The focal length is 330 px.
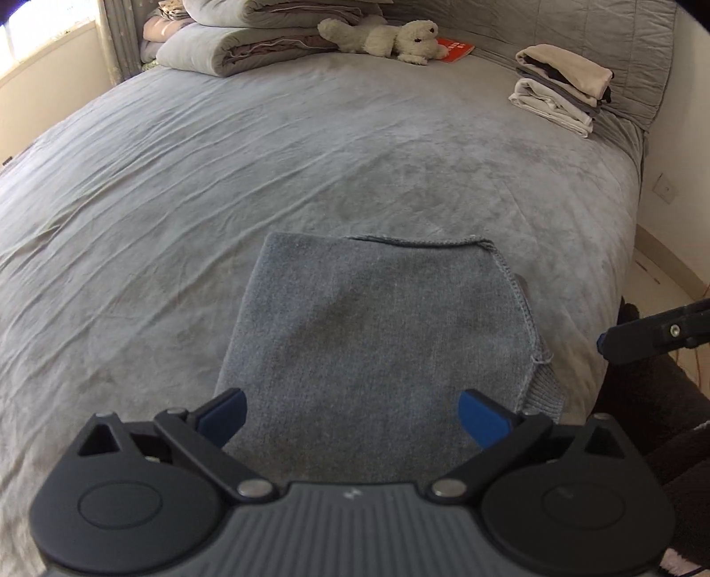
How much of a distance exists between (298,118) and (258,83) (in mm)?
260

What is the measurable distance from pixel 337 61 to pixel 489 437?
836mm

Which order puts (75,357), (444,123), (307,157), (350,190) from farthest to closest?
(444,123) > (307,157) > (350,190) > (75,357)

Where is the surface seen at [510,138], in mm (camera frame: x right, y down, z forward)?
(236, -262, 407)

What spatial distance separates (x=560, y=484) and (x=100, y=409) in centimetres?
27.9

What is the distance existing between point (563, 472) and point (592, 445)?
0.03 metres

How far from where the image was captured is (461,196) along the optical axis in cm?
31.8

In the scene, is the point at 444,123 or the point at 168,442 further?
the point at 444,123

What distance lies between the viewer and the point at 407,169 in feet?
1.13

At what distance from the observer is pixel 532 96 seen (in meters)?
0.48

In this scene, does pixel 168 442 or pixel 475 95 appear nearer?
pixel 168 442

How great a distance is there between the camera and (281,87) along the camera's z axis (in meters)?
0.53

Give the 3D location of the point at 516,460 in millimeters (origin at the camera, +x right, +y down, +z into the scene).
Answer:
(39, 35, 66)

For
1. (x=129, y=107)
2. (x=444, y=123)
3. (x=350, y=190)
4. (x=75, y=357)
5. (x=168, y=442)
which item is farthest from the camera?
(x=129, y=107)

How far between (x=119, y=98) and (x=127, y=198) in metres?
0.81

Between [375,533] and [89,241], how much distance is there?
42.9 cm

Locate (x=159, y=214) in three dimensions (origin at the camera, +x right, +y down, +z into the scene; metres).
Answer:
(-0.218, -0.111, 0.317)

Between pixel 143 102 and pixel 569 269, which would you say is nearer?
pixel 569 269

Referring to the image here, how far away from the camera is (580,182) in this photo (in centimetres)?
35.2

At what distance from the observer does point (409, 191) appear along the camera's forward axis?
0.32 meters

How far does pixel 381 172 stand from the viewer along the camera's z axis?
33.9 cm

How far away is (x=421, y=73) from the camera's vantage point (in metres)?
0.57

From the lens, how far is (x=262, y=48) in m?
0.63
